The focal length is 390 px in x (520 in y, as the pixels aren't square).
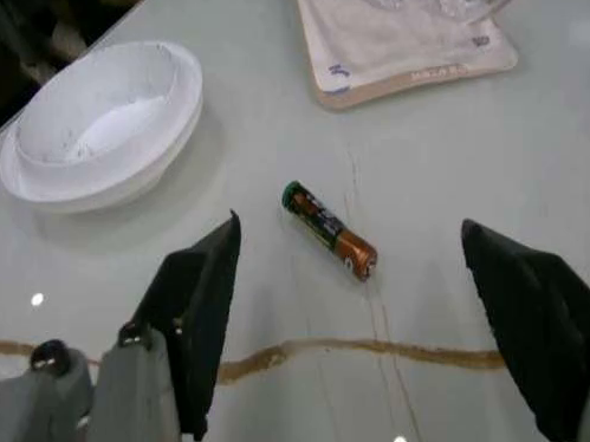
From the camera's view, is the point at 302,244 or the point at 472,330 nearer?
the point at 472,330

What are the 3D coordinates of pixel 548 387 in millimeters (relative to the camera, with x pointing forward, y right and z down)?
(85, 60, 29)

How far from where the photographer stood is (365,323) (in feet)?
0.41

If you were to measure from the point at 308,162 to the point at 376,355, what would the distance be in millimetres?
76

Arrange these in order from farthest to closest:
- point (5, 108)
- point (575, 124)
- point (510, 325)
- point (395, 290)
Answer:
point (5, 108)
point (575, 124)
point (395, 290)
point (510, 325)

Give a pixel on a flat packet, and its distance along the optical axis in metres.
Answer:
[403,24], 0.216 metres

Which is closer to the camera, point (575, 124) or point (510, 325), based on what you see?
point (510, 325)

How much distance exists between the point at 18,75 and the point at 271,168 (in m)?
2.03

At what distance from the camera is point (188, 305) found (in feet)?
0.29

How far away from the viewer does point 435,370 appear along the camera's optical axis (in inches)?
4.48

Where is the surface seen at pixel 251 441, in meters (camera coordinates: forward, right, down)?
(0.111, -0.013, 0.049)

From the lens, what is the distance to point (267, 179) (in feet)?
0.55

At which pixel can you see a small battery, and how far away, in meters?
[330, 229], 0.137 meters

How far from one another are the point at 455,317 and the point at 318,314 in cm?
4.5

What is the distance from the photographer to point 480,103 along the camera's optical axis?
0.572ft

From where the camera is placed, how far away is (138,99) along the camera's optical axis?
21.6 cm

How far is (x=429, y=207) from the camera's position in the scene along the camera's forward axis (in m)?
0.15

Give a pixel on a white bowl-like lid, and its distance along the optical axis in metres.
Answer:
(102, 124), 0.208 metres

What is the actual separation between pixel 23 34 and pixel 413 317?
74.47 inches

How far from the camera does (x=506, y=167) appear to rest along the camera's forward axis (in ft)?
0.50
